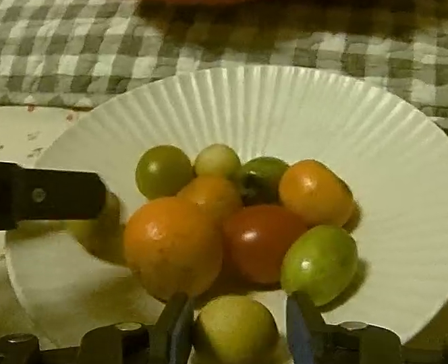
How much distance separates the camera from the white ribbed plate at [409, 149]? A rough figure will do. Maybe 0.24m.
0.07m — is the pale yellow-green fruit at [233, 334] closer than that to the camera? no
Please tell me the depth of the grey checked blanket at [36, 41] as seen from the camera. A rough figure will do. Looks like 0.37m.
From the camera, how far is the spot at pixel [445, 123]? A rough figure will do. Approximately 0.27m.
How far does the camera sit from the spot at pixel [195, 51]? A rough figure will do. 0.33m, roughly.
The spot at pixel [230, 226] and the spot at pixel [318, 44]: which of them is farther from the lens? My answer is the spot at pixel [318, 44].
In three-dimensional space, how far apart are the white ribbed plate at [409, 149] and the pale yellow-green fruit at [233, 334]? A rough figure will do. About 0.15m apart.
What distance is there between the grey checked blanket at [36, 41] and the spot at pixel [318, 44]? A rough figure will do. Roughly 0.22m.
